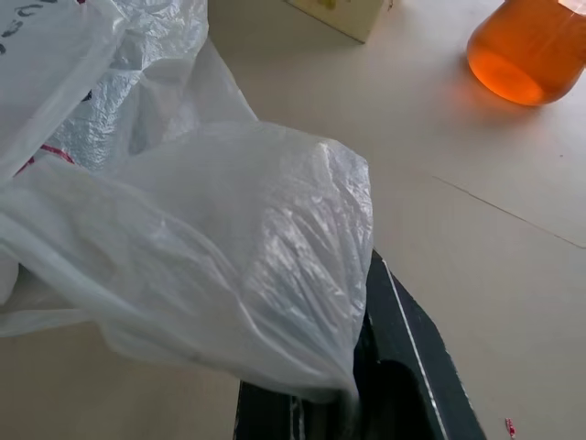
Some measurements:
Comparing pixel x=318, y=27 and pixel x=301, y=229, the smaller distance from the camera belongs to pixel x=301, y=229.
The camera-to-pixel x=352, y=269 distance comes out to 6 cm.
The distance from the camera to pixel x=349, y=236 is 7 cm.
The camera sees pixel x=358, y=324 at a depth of 6 cm.
